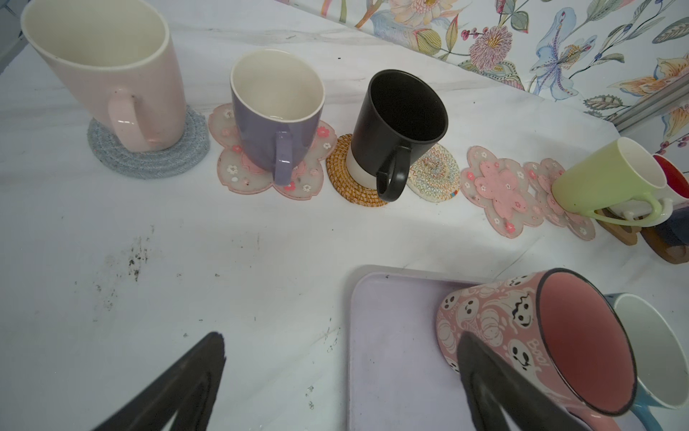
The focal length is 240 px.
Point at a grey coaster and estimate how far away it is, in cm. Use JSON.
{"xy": [163, 163], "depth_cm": 24.9}
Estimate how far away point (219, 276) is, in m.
0.227
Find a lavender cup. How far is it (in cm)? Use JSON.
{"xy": [281, 86], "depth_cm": 26.5}
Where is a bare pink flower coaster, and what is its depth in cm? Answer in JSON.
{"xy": [493, 186], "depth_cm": 39.2}
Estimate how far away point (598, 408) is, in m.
0.152
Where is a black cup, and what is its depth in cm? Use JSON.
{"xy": [403, 115], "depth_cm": 28.4}
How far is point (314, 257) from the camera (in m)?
0.260
